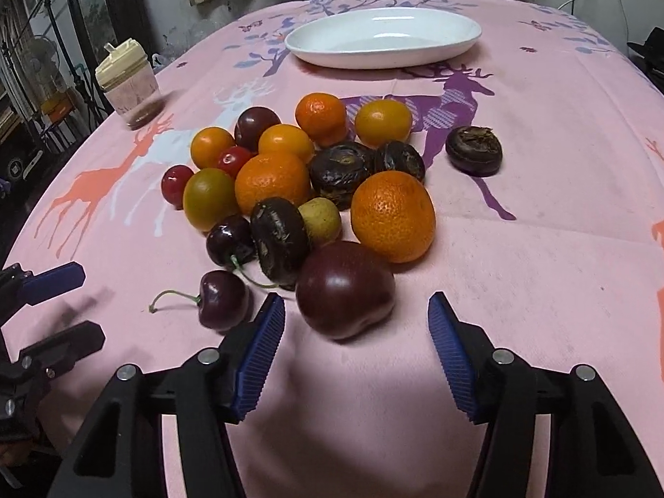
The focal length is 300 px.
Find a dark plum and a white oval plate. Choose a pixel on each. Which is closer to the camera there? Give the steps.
Dark plum: at (345, 289), depth ≈ 10.8 cm
White oval plate: at (382, 36), depth ≈ 37.2 cm
Compare the depths: 10.8 < 37.2
Closer: dark plum
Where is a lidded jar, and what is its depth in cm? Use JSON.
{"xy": [128, 86], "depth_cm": 28.0}
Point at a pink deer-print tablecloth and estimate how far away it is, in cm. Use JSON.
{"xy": [573, 183], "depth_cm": 16.3}
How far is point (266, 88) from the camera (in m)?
0.306
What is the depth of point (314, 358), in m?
0.121
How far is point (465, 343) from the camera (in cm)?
8.4
